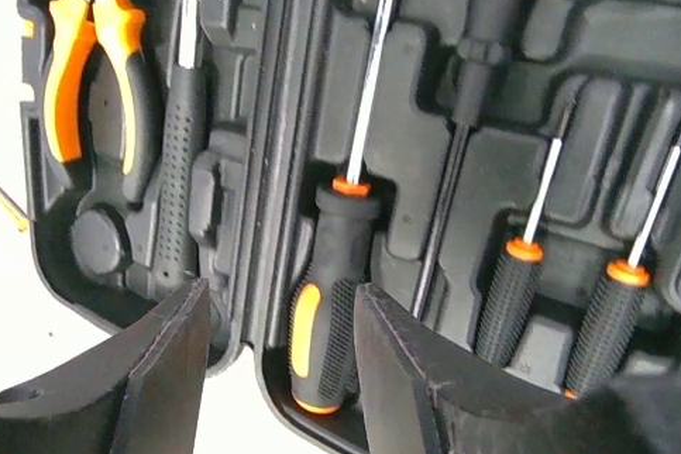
Poking the pliers @ column 116, row 26 so it moves away from the image's vertical centre line: left or right side?
right
Suppose a pointer is wrongly resting on the pliers @ column 116, row 26 instead of the small orange-tipped screwdriver @ column 511, row 293. To fix it, should it slide right or left in the picture?
right
If the small orange-tipped screwdriver @ column 511, row 293 slid sideways at a constant speed, which way, left or right, would get it out of the photo sooner?
right
